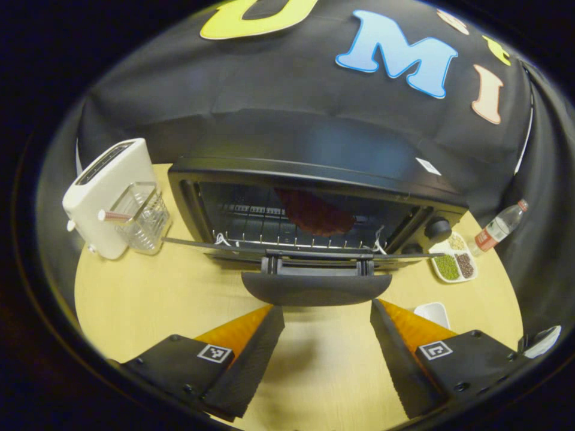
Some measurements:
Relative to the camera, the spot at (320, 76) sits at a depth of 0.27 metres.
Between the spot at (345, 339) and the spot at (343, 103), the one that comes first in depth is the spot at (345, 339).
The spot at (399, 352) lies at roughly 0.06 metres from the camera.
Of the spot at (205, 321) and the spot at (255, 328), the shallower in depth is the spot at (255, 328).
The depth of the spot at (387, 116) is 0.32 metres.
